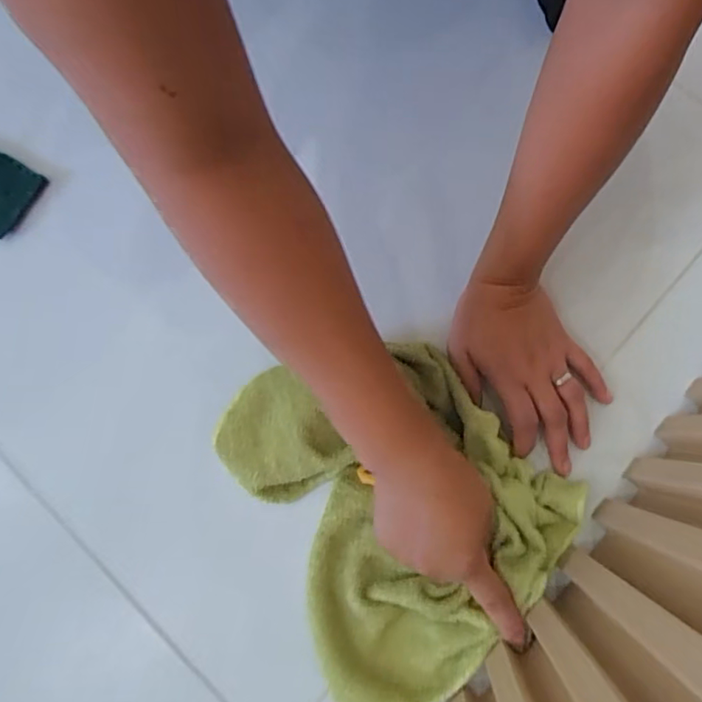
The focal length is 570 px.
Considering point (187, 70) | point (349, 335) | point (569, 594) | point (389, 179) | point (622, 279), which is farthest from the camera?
point (389, 179)

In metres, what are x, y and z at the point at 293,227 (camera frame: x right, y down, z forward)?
(-0.028, -0.066, 0.303)

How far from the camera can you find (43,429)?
46.4 cm

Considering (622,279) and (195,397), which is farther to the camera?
(195,397)

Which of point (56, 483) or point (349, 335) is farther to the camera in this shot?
point (56, 483)

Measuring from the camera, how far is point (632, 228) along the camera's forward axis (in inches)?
17.36

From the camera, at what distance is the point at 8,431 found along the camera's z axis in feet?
1.53

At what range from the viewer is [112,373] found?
0.47 metres

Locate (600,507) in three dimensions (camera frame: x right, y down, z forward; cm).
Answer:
(18.6, 11.5, 40.9)

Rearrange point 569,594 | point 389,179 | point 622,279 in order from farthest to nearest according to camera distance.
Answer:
point 389,179 > point 622,279 > point 569,594

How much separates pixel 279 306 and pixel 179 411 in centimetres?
20.7

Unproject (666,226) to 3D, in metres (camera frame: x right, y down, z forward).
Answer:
(0.265, -0.104, 0.437)

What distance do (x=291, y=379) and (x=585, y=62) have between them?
0.924 feet

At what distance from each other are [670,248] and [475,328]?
0.627 feet

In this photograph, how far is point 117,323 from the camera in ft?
1.59

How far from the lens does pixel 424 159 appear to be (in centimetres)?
48.4

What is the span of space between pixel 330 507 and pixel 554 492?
16.1 cm

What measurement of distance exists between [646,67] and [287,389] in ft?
1.00

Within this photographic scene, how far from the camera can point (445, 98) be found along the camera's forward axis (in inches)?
19.12

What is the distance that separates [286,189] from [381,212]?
0.19 meters

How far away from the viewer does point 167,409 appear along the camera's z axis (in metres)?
0.47

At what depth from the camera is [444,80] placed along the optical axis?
19.19 inches

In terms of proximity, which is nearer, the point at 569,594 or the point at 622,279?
the point at 569,594
